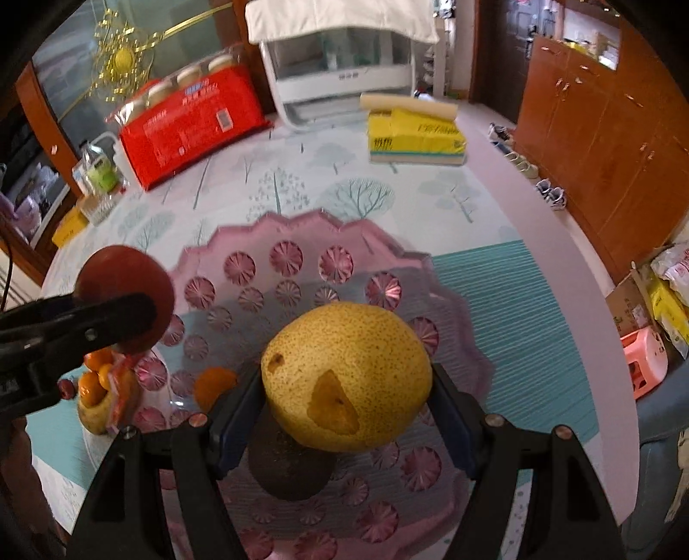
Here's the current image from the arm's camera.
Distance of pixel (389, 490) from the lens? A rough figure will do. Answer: Its depth is about 5 inches.
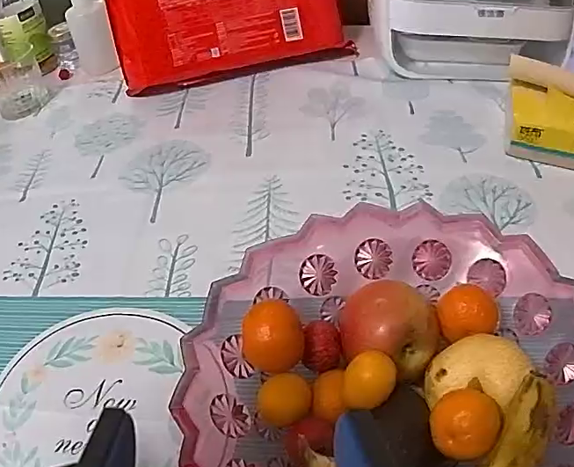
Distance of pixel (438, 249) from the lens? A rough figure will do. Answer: Its depth is about 15 inches.
